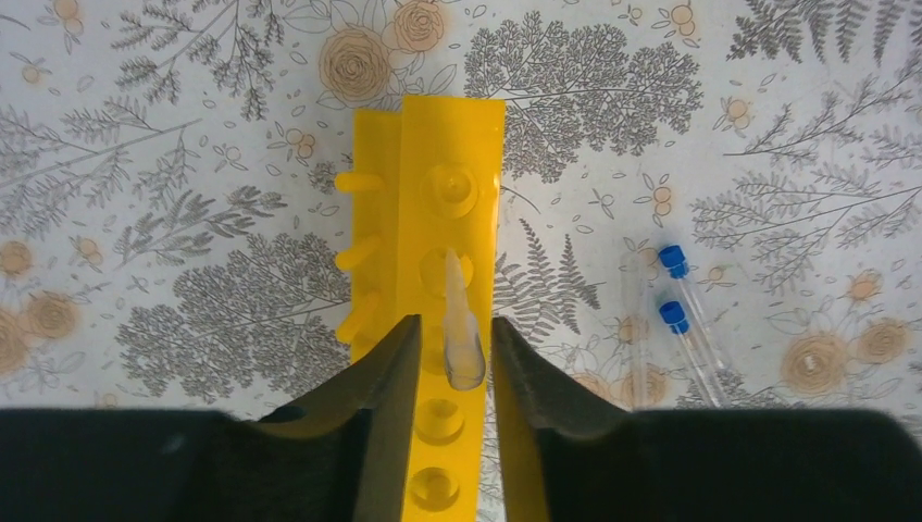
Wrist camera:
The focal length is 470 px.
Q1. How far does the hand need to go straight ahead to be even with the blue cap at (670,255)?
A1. The blue cap at (670,255) is 92 mm ahead.

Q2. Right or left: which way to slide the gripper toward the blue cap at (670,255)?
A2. Right for the blue cap at (670,255).

